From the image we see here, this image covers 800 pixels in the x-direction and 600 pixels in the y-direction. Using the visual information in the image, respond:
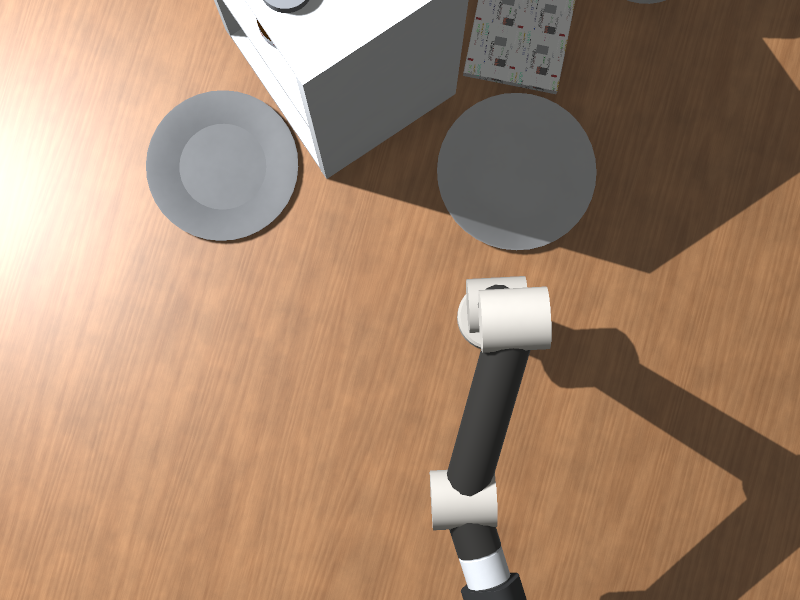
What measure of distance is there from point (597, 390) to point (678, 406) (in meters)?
0.12

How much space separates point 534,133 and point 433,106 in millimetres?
154

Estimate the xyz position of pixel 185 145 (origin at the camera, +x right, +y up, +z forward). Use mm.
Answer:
(-317, 228, 2545)

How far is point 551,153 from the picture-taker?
2.54m

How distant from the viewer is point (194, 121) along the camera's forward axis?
254.3 cm

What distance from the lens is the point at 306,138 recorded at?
99.73 inches

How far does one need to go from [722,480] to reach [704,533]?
0.08 meters

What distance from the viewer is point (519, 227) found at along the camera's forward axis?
2.53 m

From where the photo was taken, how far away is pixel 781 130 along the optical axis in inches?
100.38

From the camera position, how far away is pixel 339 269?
99.59 inches

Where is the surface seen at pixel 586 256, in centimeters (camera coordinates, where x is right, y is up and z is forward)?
(27.4, 6.4, 253.1)

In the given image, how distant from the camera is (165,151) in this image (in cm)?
253.6

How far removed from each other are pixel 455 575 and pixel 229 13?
2.842ft

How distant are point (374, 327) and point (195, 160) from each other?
1.186ft

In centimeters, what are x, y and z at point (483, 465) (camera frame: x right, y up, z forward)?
(10.0, -19.9, 207.2)

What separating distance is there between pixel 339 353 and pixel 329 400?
7.0 cm

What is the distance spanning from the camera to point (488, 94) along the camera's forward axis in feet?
8.38

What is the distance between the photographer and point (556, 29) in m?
2.54
